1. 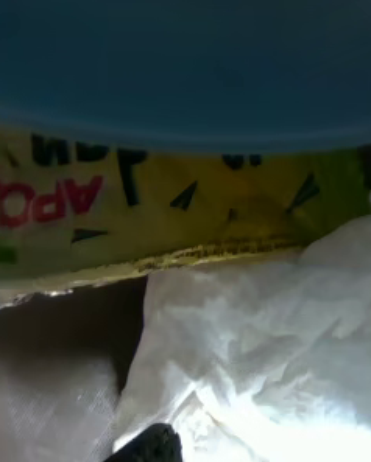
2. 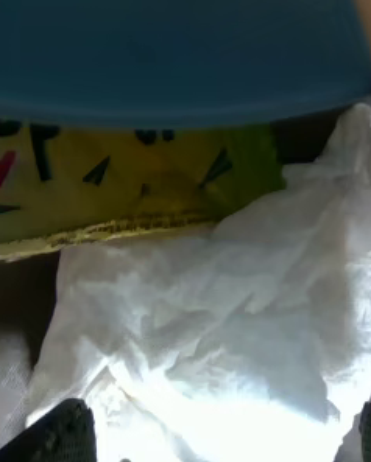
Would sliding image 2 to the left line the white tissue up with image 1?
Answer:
No
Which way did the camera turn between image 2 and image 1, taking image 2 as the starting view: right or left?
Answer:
Left
